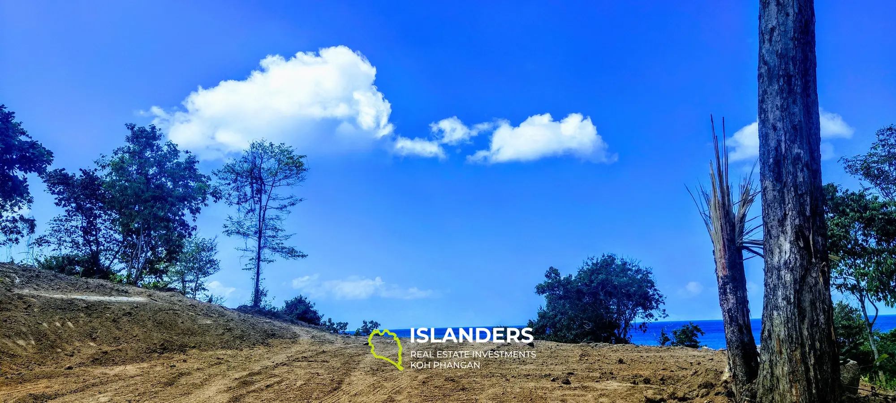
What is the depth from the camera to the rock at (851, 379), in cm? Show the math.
Opposite edges: (849, 359), (851, 394)
True span across the view ≈ 35.7 cm
Span in the image = √((851 - 849)² + (394 - 359)²) = 35 px
Focal length ≈ 470 px
Depth = focal length · true span / span in the image = 470 · 35.7 / 35 = 479.4 cm
